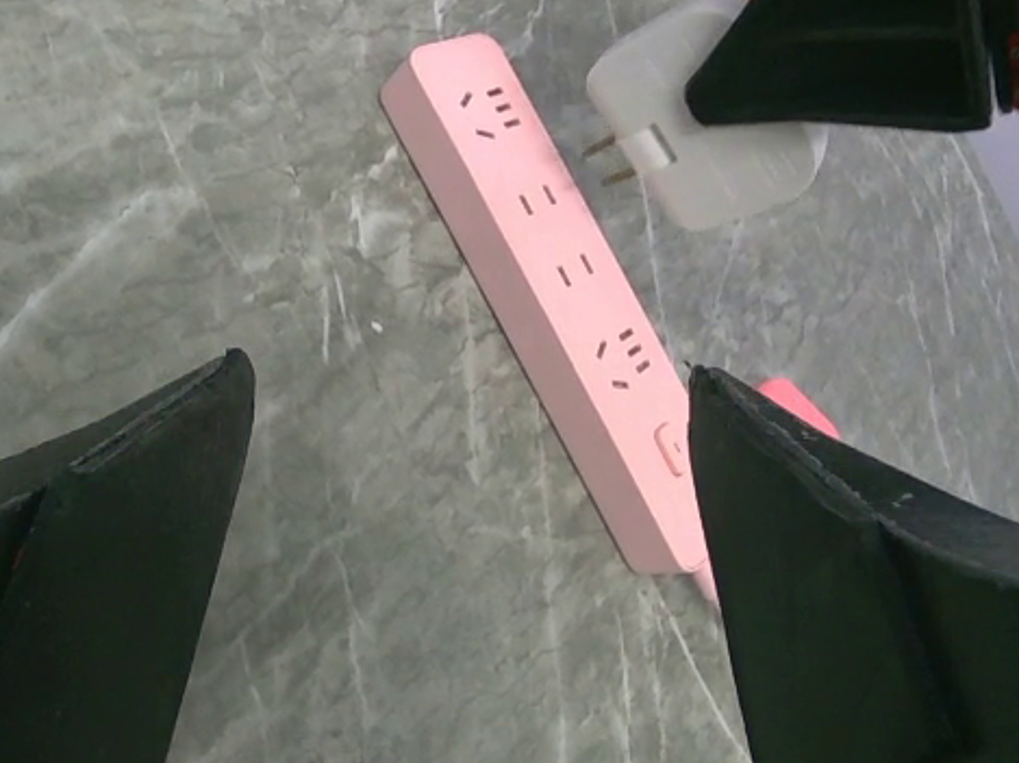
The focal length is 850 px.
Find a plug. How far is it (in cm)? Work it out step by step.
Location: (713, 174)
Endpoints: (655, 21), (739, 219)
Apparent size = √((739 - 655)² + (219 - 21)²) = 215 px
Physical size ≈ 6.5 cm
Depth = focal length · physical size / apparent size = 850 · 6.5 / 215 = 25.7 cm
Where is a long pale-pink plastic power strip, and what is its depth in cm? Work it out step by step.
Location: (531, 240)
Endpoints: (515, 349), (630, 288)
Apparent size = √((630 - 515)² + (349 - 288)²) = 130 px
Physical size ≈ 4.8 cm
Depth = focal length · physical size / apparent size = 850 · 4.8 / 130 = 31.4 cm
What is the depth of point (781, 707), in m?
0.099
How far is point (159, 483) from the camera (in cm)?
11.0
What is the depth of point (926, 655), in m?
0.065
